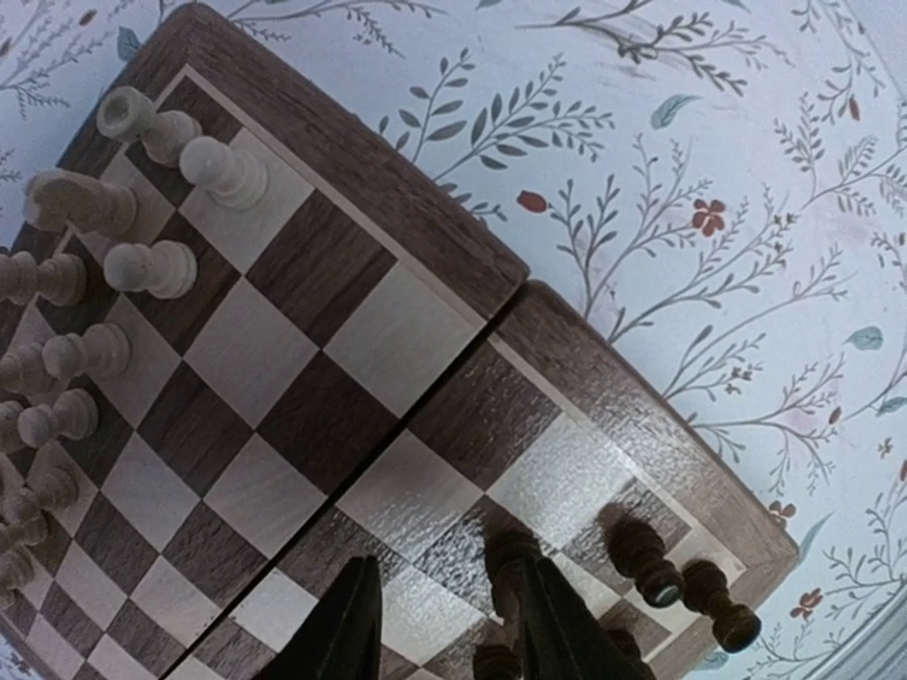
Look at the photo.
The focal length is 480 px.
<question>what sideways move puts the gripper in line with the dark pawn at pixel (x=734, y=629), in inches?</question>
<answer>right: 3.0</answer>
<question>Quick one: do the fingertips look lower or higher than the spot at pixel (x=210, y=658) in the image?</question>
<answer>Higher.</answer>
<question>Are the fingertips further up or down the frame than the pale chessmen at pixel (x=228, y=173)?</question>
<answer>Down.</answer>
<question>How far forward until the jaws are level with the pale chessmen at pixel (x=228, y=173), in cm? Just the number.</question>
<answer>4.6</answer>
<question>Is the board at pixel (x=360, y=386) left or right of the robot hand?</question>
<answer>left</answer>
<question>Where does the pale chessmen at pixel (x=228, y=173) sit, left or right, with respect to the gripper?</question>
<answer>left</answer>
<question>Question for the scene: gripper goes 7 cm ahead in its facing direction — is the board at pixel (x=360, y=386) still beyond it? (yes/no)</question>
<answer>No.</answer>
